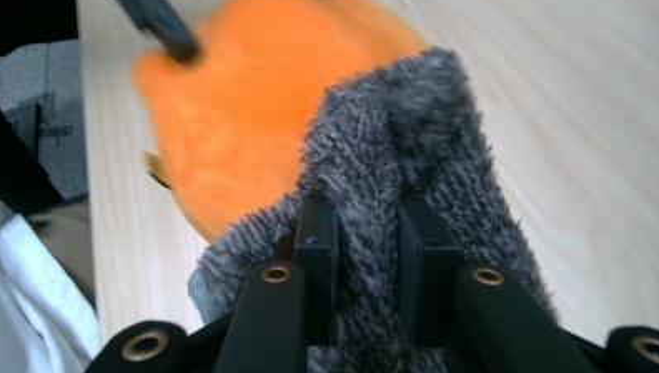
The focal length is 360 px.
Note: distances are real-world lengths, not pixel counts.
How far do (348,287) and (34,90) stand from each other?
1681mm

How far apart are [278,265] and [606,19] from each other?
0.322 metres

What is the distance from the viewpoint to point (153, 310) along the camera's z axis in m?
0.178

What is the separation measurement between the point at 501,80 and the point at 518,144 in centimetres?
5.3

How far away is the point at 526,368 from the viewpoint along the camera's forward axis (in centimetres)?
4.6

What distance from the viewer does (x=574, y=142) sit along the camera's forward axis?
213 millimetres

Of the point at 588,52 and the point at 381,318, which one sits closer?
the point at 381,318

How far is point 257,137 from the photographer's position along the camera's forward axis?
0.371 feet

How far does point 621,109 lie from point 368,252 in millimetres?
230

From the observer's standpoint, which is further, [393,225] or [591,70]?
[591,70]

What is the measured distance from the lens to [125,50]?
29.0cm

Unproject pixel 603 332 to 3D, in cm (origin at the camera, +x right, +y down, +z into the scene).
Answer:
(12.0, 6.4, 15.9)

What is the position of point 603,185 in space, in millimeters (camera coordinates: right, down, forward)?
(148, 0, 197)

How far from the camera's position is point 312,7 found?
146mm

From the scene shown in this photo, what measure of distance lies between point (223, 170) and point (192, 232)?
103 mm

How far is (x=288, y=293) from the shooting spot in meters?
0.062

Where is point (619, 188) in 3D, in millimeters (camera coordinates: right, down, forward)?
(156, 1, 195)

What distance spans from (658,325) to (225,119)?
0.200m

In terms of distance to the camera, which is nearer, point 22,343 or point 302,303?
point 302,303

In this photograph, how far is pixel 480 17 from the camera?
0.915ft

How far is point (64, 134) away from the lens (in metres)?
1.185

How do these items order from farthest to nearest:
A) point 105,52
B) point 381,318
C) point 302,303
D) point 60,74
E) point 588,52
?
1. point 60,74
2. point 105,52
3. point 588,52
4. point 381,318
5. point 302,303

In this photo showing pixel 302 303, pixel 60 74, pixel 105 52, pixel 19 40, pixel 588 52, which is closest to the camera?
pixel 302 303
